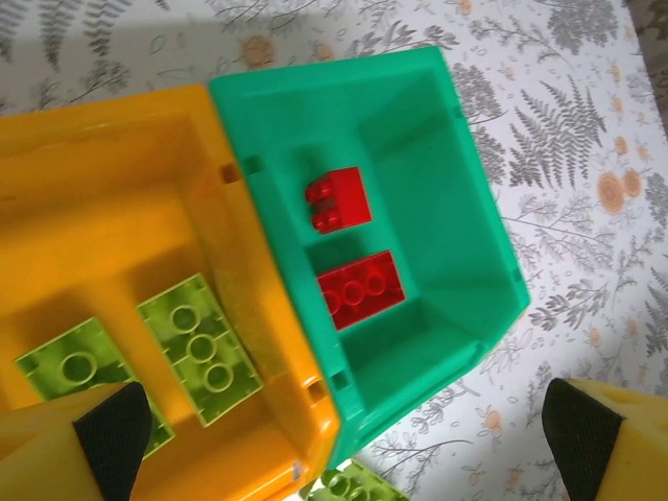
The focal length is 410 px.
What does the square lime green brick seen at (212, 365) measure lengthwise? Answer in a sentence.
The longest visible dimension of the square lime green brick seen at (212, 365) is 63 millimetres.
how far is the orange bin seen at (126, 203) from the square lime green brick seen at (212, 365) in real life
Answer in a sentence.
distance from the square lime green brick seen at (212, 365) to the orange bin seen at (126, 203) is roughly 91 millimetres
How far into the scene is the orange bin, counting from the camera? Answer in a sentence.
The range from the camera to the orange bin is 200 millimetres.
